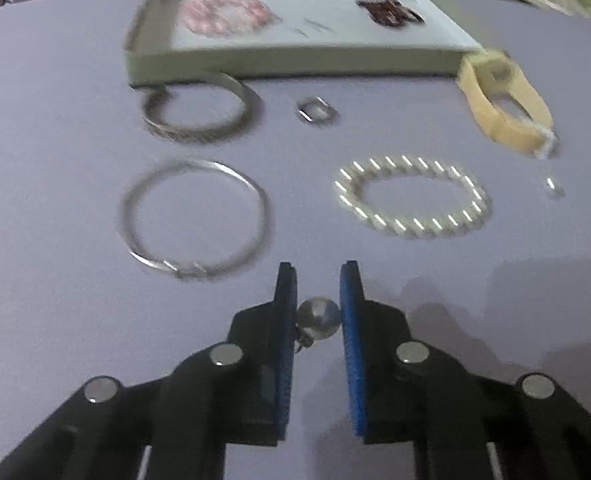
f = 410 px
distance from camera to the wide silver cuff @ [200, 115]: 241 mm.
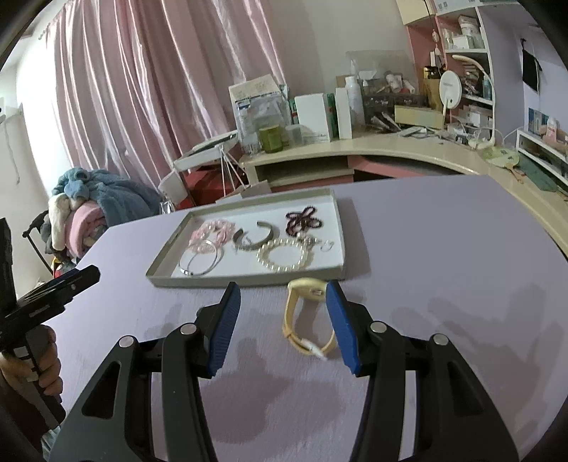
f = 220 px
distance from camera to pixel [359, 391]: 144 mm.
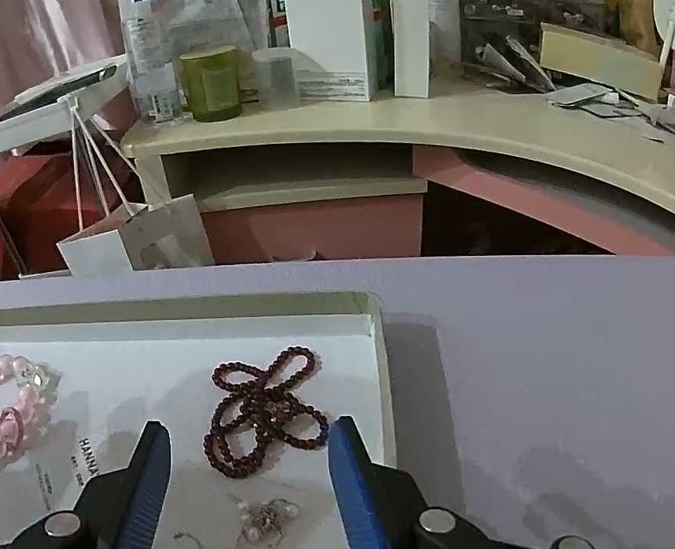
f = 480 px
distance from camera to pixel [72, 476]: 191 mm.
